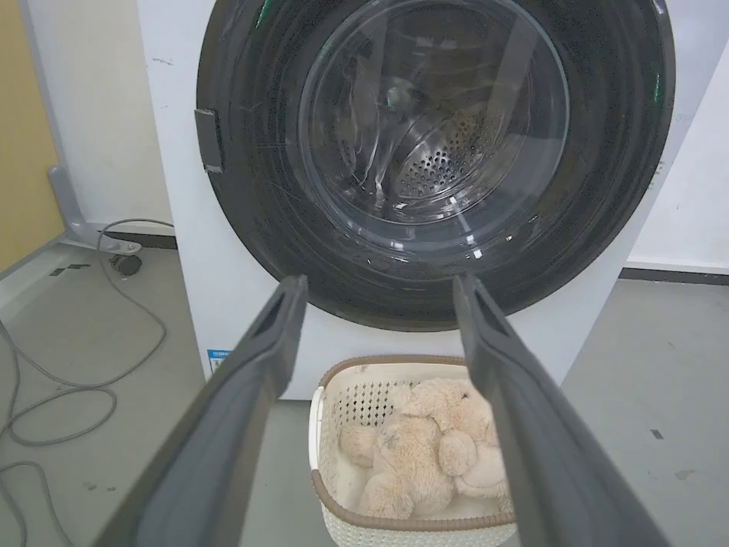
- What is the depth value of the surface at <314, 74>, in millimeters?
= 393
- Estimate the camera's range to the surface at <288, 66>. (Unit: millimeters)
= 370
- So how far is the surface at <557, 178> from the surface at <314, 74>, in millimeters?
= 308
